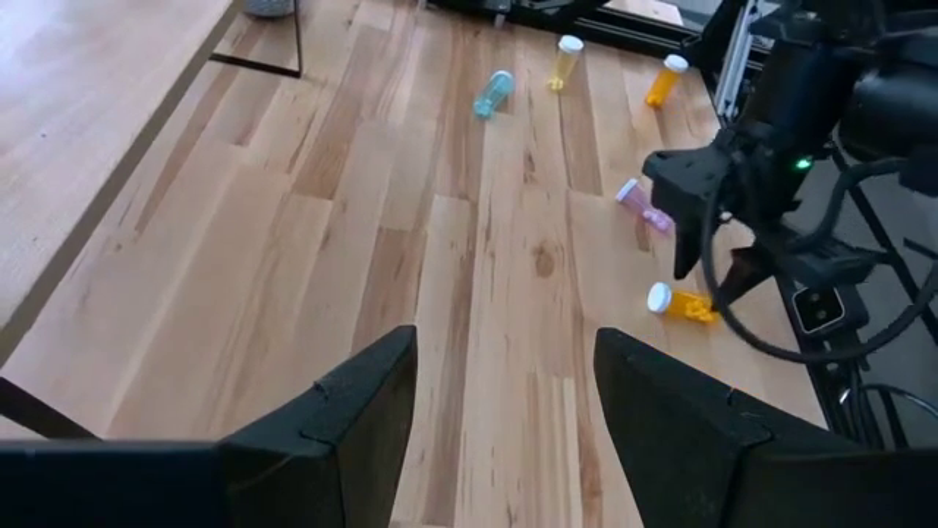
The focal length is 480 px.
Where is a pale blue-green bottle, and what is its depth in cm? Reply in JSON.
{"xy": [500, 87], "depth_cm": 53.3}
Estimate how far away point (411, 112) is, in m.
0.510
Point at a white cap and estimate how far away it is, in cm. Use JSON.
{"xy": [660, 294], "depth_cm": 42.5}
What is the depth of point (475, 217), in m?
0.447
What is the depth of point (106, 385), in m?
0.306
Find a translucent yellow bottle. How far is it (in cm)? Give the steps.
Pixel: (572, 44)
Edges: (550, 89), (574, 37)
Size in the image = sqrt((574 - 550)^2 + (89 - 37)^2) = 57 px
True size: about 6.4 cm
Distance from the camera = focal length * true size / size in the image = 480 * 6.4 / 57 = 53.9 cm
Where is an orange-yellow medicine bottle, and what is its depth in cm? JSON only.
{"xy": [676, 63], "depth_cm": 57.0}
